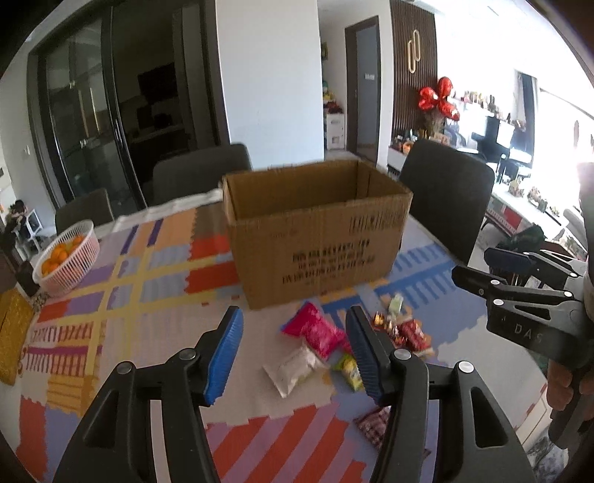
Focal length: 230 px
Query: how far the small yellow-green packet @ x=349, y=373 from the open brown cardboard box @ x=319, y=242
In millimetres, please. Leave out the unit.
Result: 157
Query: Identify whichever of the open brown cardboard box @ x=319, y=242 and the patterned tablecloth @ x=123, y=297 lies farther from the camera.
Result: patterned tablecloth
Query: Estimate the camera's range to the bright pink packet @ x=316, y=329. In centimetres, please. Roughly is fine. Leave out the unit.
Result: 26
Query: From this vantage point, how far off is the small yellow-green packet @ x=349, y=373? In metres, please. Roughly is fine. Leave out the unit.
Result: 0.23
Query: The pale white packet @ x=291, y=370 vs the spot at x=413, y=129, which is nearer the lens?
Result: pale white packet @ x=291, y=370
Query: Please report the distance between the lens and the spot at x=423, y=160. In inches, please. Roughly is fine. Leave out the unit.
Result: 28
